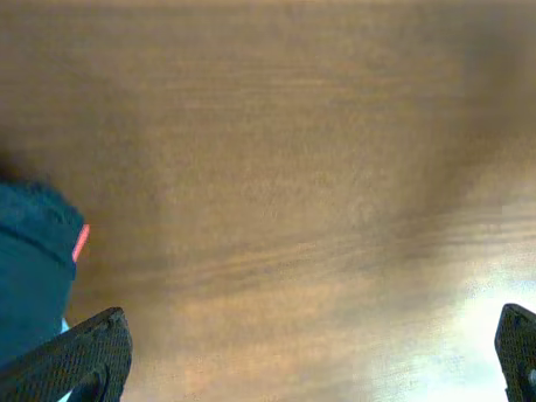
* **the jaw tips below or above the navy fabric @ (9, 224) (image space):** below
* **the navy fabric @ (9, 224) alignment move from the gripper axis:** 187 mm to the left, then 46 mm down
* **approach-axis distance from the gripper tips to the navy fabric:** 126 mm
